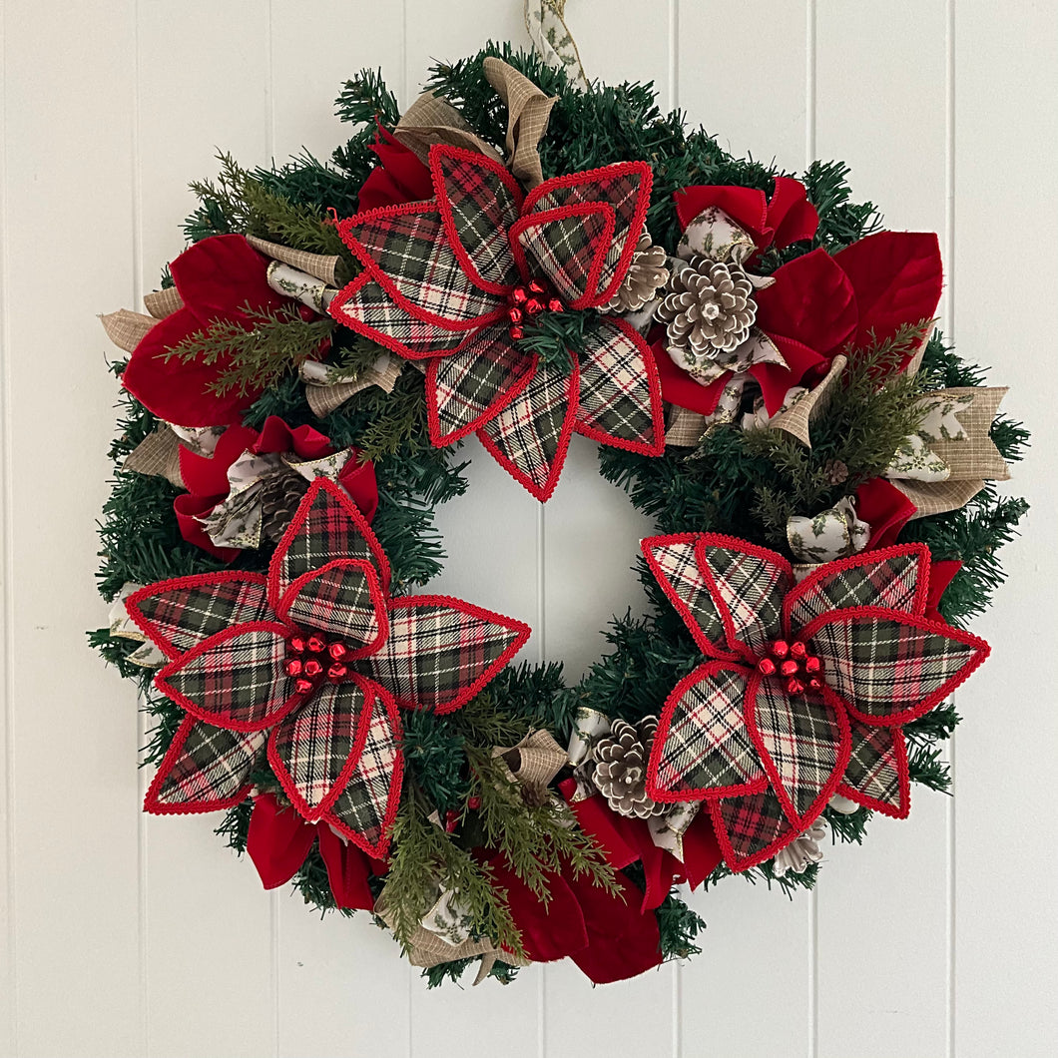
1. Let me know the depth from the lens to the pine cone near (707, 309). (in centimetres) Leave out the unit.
74.0
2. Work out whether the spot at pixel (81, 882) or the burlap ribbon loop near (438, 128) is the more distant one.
spot at pixel (81, 882)
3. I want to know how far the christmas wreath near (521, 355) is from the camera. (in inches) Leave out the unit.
29.8
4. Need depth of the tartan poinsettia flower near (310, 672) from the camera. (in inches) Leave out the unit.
29.0
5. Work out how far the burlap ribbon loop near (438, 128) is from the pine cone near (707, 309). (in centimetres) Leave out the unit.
20.8
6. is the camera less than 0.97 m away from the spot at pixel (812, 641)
Yes
